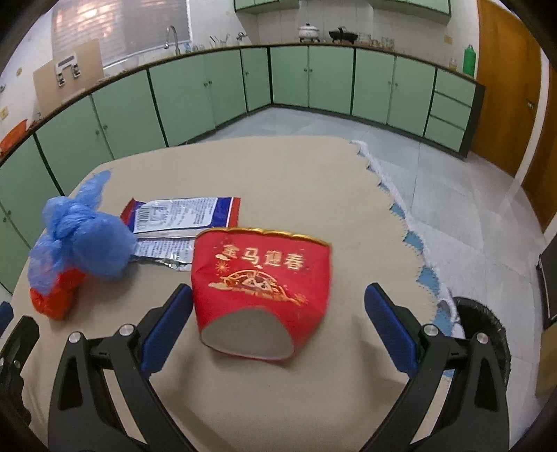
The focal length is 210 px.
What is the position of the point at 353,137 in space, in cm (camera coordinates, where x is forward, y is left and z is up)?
(146.0, -56.1, 68.6)

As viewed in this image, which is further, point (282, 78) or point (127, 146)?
point (282, 78)

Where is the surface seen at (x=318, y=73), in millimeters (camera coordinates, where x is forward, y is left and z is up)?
(1584, -363, 1438)

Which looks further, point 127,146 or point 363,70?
point 363,70

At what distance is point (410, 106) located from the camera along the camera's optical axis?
1315 millimetres

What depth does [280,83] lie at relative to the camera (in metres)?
1.871

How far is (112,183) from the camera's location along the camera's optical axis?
0.259 metres

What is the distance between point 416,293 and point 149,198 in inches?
10.94

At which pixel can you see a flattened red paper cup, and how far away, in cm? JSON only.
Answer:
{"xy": [261, 288], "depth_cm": 9.5}

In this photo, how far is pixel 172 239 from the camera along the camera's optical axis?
0.160 m

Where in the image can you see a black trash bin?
[483,314]

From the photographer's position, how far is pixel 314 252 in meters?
0.131

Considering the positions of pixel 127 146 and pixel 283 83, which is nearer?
pixel 127 146

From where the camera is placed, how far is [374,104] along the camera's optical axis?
150.7 centimetres

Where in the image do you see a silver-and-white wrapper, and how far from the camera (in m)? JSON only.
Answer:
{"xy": [181, 222], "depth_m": 0.172}

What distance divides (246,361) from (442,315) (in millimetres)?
131

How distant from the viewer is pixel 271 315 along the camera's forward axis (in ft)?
0.263

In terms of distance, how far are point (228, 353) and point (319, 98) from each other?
217.0 cm

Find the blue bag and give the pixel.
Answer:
(83, 239)

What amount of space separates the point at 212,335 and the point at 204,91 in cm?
179.1

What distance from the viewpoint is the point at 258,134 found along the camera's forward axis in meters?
1.548
